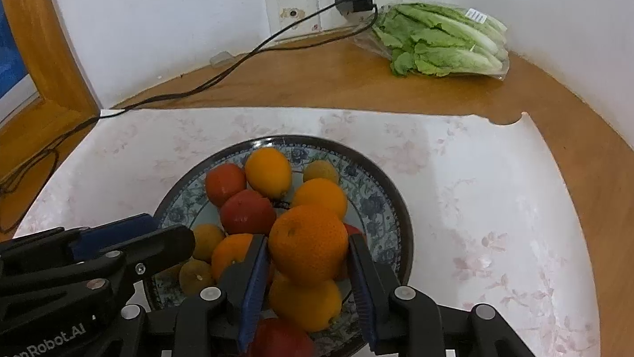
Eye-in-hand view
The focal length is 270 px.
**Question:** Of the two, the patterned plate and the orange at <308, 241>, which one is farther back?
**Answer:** I'd go with the patterned plate.

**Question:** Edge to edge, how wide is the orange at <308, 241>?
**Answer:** About 3.1 cm across.

